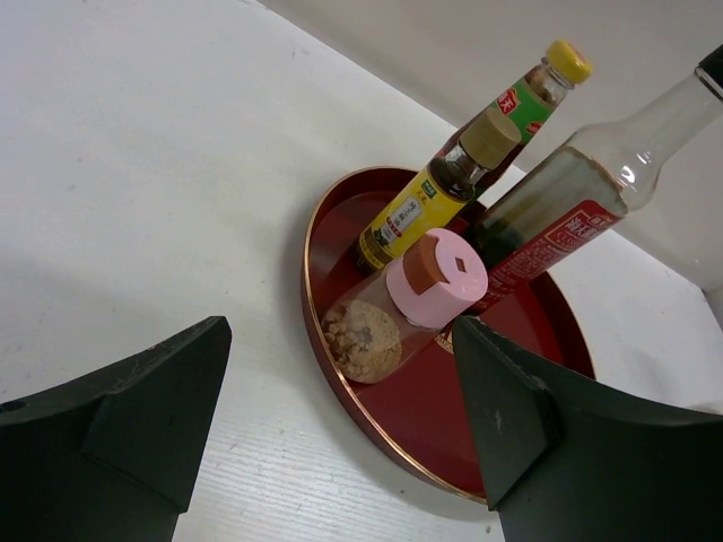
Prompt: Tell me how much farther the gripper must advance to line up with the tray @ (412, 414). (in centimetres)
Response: It's 3.8 cm.

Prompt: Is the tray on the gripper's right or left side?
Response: That's right.

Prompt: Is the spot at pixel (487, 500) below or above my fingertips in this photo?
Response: The spot at pixel (487, 500) appears below the fingertips in the photo.

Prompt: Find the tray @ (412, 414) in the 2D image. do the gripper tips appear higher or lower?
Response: In the 2D image, the gripper tips appear higher than the tray @ (412, 414).

